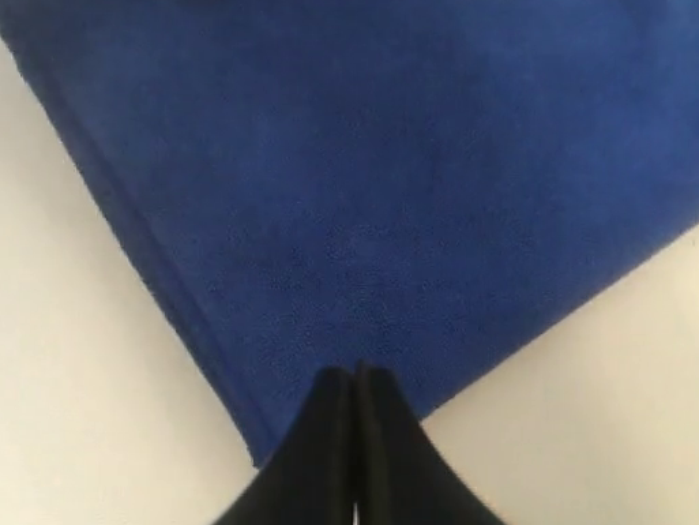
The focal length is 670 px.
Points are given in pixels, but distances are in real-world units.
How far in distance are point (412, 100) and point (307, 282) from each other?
0.070m

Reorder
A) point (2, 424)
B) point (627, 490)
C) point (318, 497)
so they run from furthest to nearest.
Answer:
point (627, 490)
point (2, 424)
point (318, 497)

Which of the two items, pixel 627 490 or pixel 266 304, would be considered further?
pixel 627 490

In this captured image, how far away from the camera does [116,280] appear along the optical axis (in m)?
0.216

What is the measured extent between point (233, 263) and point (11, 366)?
2.92 inches

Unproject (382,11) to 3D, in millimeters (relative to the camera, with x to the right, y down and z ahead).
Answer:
(11, -83, 220)

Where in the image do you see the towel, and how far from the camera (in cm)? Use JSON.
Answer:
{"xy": [387, 146], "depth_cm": 22.1}

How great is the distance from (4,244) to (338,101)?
0.113 meters

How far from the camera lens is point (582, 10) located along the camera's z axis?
9.41 inches

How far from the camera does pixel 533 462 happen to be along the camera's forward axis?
25.1cm

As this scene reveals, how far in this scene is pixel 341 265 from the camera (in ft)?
0.711

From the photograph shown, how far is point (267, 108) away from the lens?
0.691ft

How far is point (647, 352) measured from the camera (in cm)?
26.6

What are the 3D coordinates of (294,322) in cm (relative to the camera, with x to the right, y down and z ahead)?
(-1.7, 1.9, 21.3)

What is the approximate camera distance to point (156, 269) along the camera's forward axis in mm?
206

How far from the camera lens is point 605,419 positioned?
0.260 m

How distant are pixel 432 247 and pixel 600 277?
6.5 cm

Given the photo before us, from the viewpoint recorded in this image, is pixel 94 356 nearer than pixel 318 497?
No
